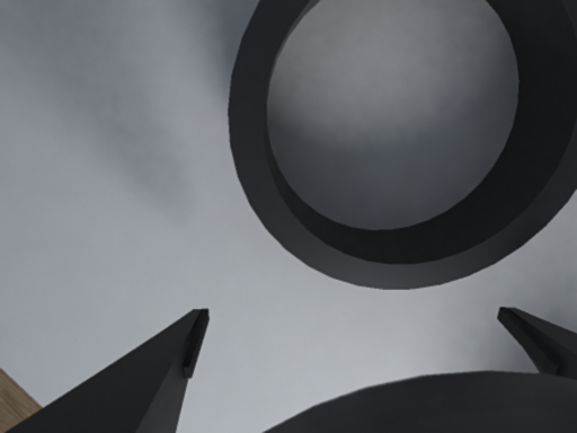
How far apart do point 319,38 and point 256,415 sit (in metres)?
0.15

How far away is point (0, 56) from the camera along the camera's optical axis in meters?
0.10

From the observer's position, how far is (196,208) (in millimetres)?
119

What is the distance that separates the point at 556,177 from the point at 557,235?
4.5cm

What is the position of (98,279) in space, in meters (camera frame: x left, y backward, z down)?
(0.068, -0.129, 0.022)

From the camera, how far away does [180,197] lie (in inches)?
4.64

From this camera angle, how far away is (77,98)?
10.6 centimetres

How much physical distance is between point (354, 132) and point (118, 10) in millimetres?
74

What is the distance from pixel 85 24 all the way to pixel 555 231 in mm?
162

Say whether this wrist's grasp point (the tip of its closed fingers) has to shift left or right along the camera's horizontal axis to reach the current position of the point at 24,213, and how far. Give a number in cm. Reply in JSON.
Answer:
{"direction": "left", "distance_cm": 10.8}

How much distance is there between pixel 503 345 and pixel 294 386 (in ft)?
0.28

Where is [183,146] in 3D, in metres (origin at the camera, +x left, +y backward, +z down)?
(0.033, -0.112, -0.022)

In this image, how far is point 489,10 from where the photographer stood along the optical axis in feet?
0.33

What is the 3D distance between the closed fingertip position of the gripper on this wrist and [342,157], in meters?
0.05

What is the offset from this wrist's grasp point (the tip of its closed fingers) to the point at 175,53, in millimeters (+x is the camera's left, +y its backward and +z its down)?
(53, 10, -76)

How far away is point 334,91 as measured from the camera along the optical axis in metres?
0.11

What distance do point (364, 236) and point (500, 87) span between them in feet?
0.20

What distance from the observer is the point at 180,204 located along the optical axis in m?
0.12

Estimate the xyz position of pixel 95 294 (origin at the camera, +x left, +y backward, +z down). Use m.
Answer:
(0.071, -0.131, 0.029)

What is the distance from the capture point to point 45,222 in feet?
0.40

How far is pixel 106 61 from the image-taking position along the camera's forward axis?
0.336 ft
